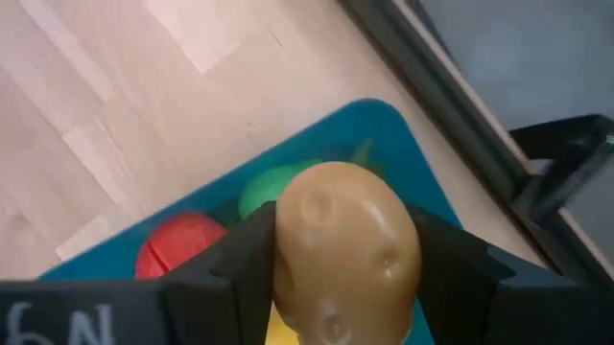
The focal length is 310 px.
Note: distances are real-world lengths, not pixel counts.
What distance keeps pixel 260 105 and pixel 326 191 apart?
0.139m

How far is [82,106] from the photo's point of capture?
0.200 meters

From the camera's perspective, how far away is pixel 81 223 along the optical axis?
7.66 inches

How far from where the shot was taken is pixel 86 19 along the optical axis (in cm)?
20.4

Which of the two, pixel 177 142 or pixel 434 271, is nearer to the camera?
pixel 434 271

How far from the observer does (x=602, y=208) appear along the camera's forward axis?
22.4 centimetres

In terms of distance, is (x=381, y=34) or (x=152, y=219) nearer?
(x=152, y=219)

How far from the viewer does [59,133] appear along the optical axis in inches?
7.78

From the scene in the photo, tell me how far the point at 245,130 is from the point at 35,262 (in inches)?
6.03

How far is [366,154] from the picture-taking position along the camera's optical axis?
0.157m

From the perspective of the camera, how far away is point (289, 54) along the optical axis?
0.693 ft

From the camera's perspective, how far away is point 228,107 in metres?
0.206

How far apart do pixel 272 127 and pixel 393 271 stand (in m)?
0.147

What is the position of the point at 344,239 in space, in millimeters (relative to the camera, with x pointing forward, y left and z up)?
(77, -10, -17)

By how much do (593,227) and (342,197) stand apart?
0.247 metres

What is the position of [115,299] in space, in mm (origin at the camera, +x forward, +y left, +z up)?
(34, 21, -14)

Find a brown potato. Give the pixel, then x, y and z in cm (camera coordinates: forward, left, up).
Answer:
[342, 250], at (7.7, -0.9, -2.0)

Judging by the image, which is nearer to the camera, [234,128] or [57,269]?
[57,269]
